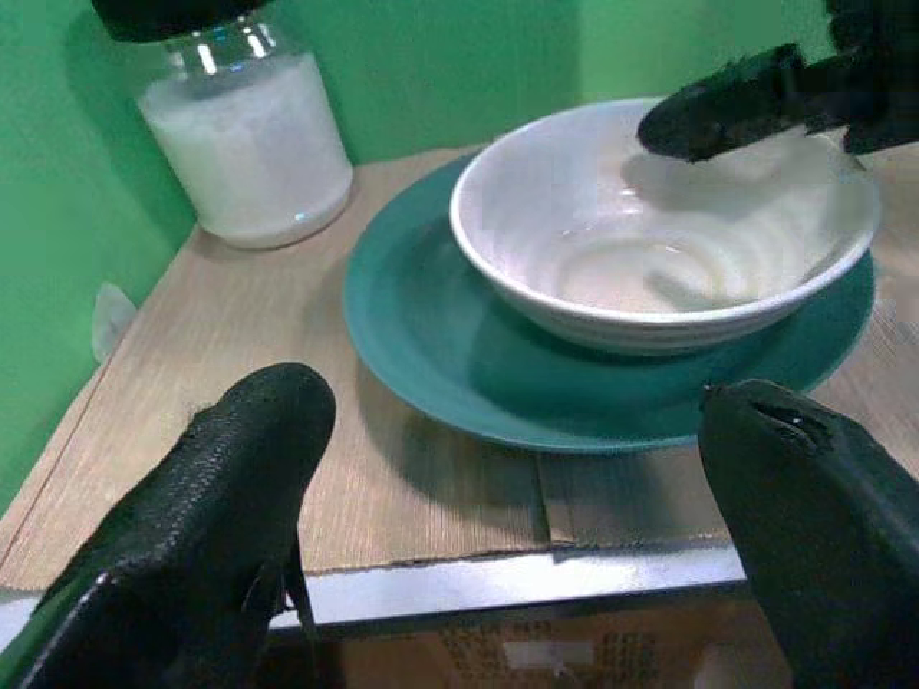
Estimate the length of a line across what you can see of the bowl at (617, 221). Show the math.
Actual size ≈ 14.4 cm
Edge pixels: (455, 186), (845, 272)
Size in the image = √((845 − 455)² + (272 − 186)²) = 399 px
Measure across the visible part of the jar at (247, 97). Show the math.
Actual size ≈ 9.8 cm
Edge pixels: (155, 137), (316, 68)
Size in the image = √((316 − 155)² + (137 − 68)²) = 175 px
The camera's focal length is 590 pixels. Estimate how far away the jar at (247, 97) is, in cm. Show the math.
Distance = focal length × actual size ÷ size in the image = 590 × 9.8 ÷ 175 = 33.0 cm
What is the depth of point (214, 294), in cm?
33.2
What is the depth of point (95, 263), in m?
0.306
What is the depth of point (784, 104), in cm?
18.6
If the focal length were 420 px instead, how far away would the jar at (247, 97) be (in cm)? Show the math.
Distance = focal length × actual size ÷ size in the image = 420 × 9.8 ÷ 175 = 23.5 cm
